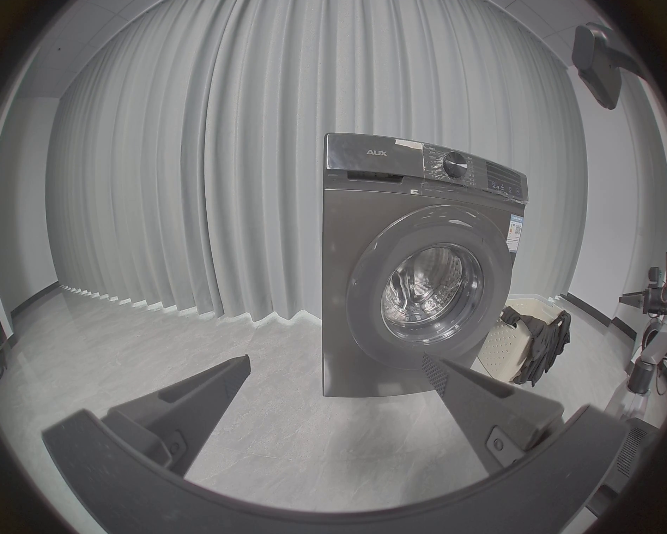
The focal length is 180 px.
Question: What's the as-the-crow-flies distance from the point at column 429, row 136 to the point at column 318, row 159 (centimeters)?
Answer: about 59.0 centimeters

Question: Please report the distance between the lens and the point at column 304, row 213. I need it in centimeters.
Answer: about 89.9 centimeters

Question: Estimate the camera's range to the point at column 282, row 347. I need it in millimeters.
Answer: about 873 millimeters

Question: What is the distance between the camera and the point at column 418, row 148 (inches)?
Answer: about 13.3 inches

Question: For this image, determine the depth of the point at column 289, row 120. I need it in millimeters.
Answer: about 738 millimeters

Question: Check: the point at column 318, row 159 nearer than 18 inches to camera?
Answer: no

